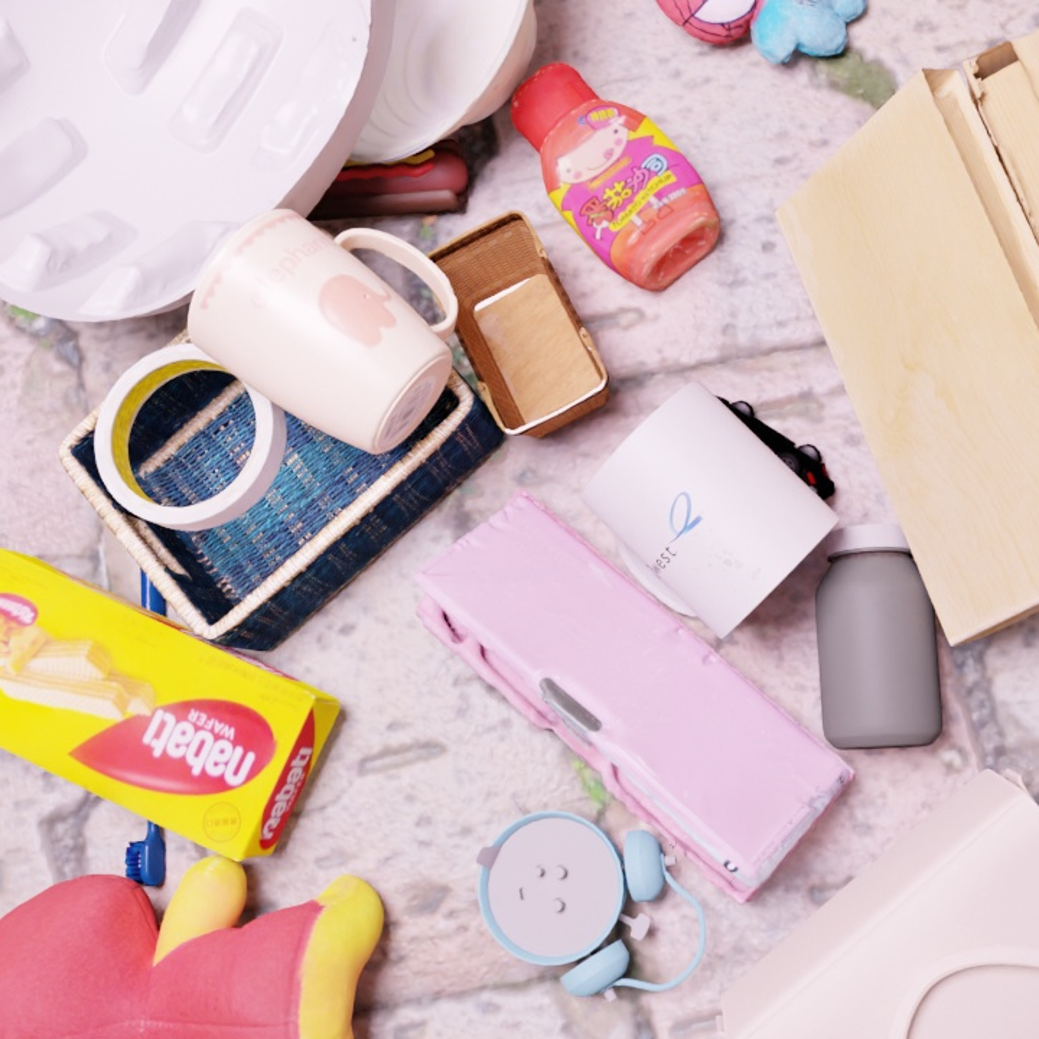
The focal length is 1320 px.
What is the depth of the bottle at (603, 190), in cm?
73.5
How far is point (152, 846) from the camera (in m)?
0.717
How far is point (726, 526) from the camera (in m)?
0.621
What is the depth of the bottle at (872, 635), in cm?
66.3
